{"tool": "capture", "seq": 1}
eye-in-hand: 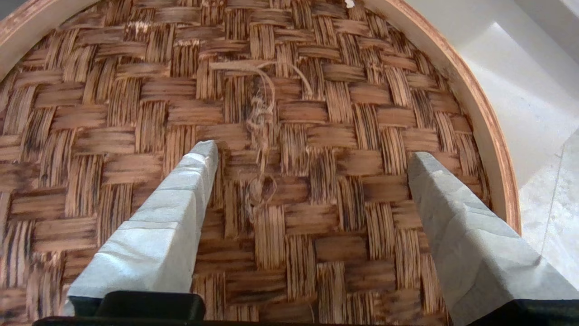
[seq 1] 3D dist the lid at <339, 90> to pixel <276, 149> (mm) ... 47
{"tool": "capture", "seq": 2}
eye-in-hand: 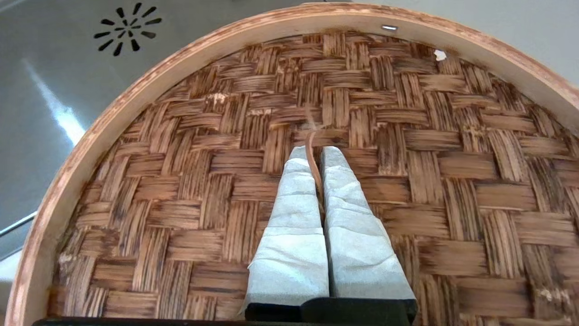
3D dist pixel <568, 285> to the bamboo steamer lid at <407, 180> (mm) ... 63
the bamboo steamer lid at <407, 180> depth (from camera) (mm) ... 123
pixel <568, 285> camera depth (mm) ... 100
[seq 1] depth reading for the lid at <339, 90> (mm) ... 151
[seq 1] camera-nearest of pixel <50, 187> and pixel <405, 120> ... pixel <50, 187>
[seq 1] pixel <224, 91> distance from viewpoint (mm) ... 143
